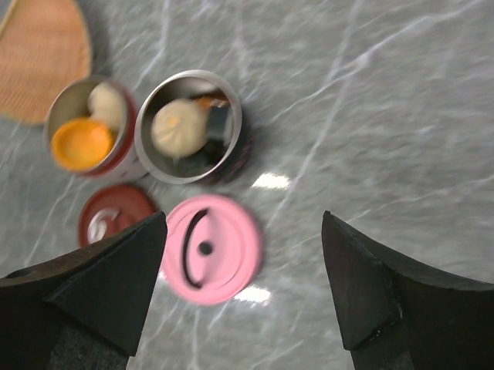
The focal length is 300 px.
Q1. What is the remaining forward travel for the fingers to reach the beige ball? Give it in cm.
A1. Depth-wise, along the approach, the beige ball lies in front of the fingers by 19.2 centimetres.

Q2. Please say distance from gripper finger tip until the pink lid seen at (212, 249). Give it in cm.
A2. Straight-line range from the fingertips to the pink lid seen at (212, 249): 20.3 centimetres.

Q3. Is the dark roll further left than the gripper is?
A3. yes

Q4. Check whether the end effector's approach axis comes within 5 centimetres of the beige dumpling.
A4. no

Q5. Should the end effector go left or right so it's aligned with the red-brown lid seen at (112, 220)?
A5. Horizontally, the red-brown lid seen at (112, 220) is offset from the gripper to the left.

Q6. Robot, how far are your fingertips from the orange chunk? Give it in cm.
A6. The gap from the gripper tips to the orange chunk is around 27.9 centimetres.

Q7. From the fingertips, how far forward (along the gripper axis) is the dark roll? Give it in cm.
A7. Projected onto the approach axis, the distance from the fingertips to the dark roll comes to 15.2 centimetres.

